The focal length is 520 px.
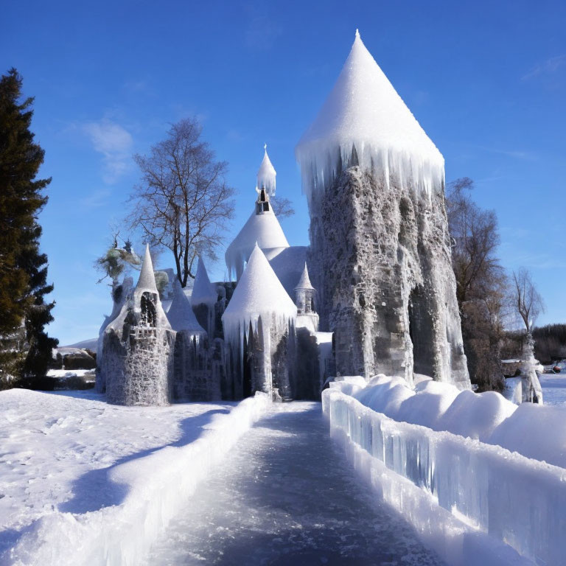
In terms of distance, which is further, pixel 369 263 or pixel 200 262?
pixel 200 262

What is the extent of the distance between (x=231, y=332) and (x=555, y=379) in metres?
18.1

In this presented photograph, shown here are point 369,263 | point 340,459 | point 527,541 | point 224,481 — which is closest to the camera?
point 527,541

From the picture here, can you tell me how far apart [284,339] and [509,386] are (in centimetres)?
1343

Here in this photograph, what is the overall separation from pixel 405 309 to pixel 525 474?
1387 cm

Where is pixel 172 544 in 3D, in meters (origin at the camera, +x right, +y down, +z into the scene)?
(-0.75, 1.79, 3.54)

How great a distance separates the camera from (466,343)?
967 inches

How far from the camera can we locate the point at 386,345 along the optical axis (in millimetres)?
15414

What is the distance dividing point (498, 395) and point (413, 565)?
144cm

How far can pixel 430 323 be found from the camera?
17.6m

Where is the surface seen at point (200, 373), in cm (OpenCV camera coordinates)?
(-263, 289, 1656)

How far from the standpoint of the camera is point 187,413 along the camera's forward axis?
39.0 ft

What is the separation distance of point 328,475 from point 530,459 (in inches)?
133

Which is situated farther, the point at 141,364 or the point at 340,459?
the point at 141,364

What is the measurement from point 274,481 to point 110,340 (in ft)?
35.1

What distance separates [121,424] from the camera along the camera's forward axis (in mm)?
9562

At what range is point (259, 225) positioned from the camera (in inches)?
961

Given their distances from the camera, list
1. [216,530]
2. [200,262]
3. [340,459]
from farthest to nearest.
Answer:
[200,262] > [340,459] > [216,530]

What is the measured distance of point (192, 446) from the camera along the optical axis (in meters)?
5.57

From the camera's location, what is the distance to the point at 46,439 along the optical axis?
7.75 m

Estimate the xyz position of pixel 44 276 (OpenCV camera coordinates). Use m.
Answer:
(-10.67, -0.28, 23.19)

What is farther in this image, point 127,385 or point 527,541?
point 127,385

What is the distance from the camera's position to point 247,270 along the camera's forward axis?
1719 cm
